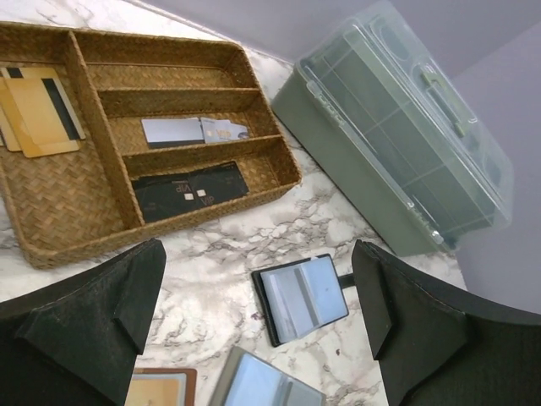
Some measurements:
- the black card @ (x=187, y=191) / the point at (x=443, y=245) distance: 0.434 meters
- the point at (x=456, y=212)–the point at (x=337, y=369) distance: 0.311 meters
- the point at (x=184, y=276) to the point at (x=28, y=53) dist: 0.321 meters
- the point at (x=184, y=276) camera distance: 0.410 meters
- depth order the point at (x=456, y=212) vs the black card @ (x=187, y=191) - farther: The point at (x=456, y=212)
- sensor-to-point at (x=28, y=53) distance: 0.386 meters
- the point at (x=443, y=245) vs the point at (x=337, y=369) farther: The point at (x=443, y=245)
